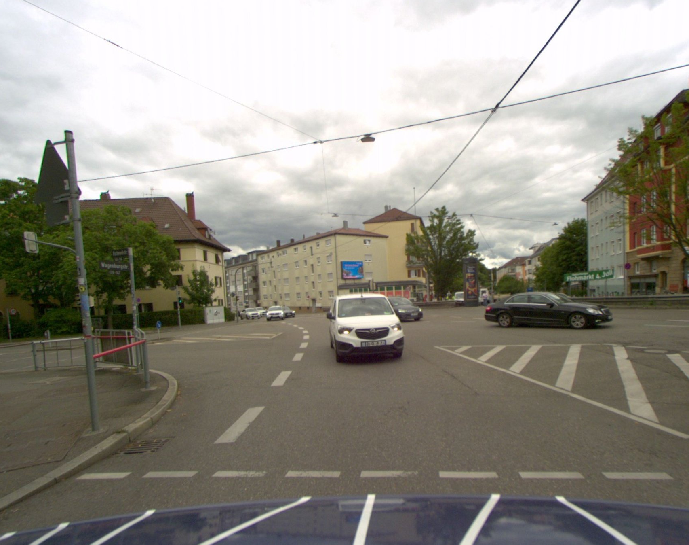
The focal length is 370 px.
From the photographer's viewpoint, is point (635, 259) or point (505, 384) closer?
point (505, 384)

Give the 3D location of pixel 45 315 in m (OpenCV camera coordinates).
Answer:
(-26.72, 3.99, 35.15)

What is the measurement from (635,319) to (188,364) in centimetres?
1869

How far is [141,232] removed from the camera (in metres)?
34.2

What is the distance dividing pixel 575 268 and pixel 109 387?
6579 centimetres

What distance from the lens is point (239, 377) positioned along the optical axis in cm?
911

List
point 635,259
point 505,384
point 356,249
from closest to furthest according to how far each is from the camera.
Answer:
point 505,384 → point 635,259 → point 356,249

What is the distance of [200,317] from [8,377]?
2557 cm

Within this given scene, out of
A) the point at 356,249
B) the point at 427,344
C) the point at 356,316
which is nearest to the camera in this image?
the point at 356,316

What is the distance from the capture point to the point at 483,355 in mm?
9913

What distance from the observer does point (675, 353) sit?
8.26 m

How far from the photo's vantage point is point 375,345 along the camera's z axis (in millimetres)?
9672

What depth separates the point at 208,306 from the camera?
40215mm

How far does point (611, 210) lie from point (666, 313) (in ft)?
112

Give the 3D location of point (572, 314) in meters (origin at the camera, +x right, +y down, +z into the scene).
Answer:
(8.47, 1.53, 12.91)

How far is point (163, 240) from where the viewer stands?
34.1 metres

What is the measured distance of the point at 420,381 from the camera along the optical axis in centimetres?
741

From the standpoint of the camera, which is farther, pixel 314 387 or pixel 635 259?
pixel 635 259

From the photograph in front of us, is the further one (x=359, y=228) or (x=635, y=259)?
(x=359, y=228)

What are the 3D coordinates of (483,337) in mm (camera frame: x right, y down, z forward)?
(5342, 2461, 13434)

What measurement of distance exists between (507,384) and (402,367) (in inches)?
115

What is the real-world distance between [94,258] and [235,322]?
12.8 metres

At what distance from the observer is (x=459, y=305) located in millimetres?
36839
